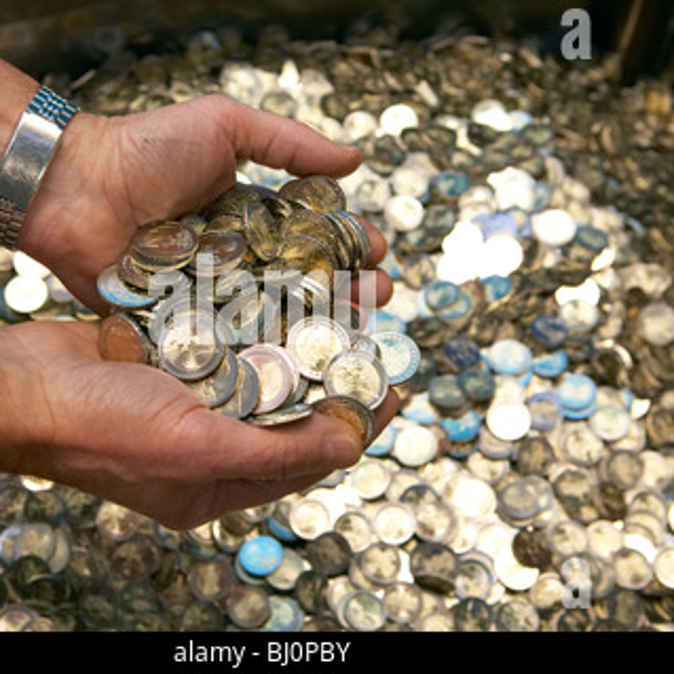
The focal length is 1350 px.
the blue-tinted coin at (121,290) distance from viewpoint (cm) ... 50.0
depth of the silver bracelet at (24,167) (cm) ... 50.6
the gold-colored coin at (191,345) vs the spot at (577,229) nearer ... gold-colored coin at (191,345)
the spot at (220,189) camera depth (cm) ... 54.0
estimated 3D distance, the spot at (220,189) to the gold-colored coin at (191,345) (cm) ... 8.6
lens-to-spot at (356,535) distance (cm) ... 56.3
